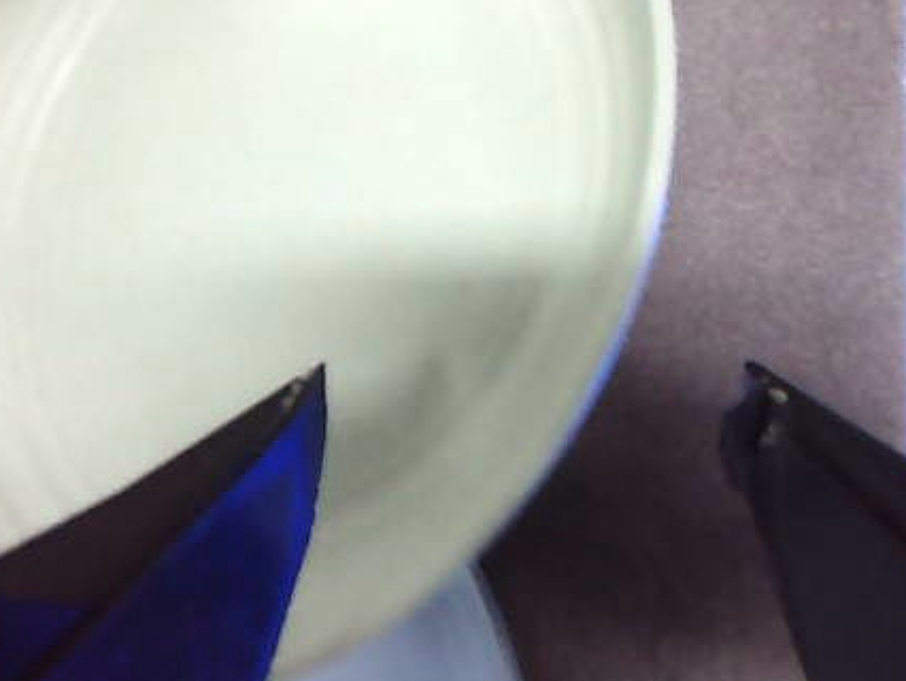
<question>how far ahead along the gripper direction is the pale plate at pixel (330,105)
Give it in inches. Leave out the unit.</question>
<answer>3.5</answer>
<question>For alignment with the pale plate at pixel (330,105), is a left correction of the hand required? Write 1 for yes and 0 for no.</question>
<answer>1</answer>
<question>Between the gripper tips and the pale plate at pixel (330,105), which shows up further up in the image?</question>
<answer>the pale plate at pixel (330,105)</answer>
